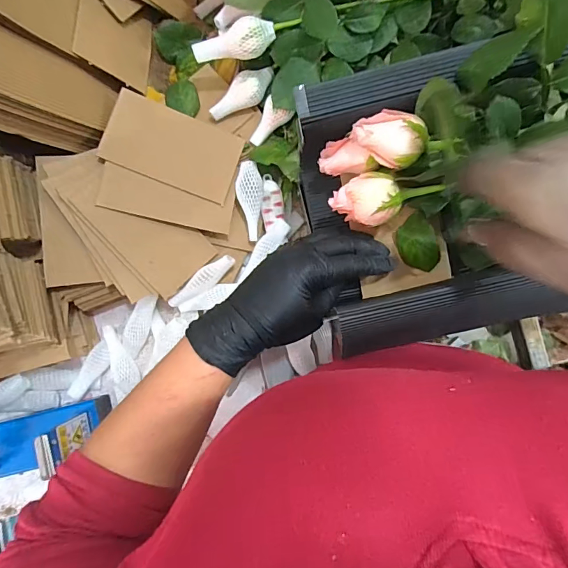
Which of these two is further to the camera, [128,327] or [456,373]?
[128,327]

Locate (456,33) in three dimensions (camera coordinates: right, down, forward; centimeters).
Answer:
(18.2, -26.6, 43.4)

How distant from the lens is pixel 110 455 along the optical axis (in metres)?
0.28

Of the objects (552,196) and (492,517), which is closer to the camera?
(492,517)

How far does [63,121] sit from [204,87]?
0.515 ft

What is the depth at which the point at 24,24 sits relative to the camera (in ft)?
1.20

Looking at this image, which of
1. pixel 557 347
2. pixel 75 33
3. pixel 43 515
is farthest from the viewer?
pixel 557 347

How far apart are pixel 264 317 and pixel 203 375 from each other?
0.06 m

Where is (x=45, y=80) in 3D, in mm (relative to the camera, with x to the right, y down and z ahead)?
(-229, -195, 393)

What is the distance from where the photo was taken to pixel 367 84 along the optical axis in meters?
0.30

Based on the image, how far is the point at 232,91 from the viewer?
1.473 ft

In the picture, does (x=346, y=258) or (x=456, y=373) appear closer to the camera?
(x=456, y=373)

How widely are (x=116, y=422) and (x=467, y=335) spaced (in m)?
0.39

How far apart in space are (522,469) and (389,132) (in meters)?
0.22

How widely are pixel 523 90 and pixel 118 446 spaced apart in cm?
37.0

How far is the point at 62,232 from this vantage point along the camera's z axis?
42.7 centimetres

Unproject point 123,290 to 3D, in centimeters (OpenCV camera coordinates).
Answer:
(-16.9, 0.7, 43.3)

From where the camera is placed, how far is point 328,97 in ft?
0.99

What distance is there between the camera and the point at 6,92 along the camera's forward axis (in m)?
0.36

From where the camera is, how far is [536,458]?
169 millimetres

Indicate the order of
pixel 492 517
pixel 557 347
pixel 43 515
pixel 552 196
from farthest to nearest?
pixel 557 347 > pixel 43 515 > pixel 552 196 > pixel 492 517

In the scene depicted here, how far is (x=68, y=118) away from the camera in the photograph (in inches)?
16.42

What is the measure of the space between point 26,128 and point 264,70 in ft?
0.83
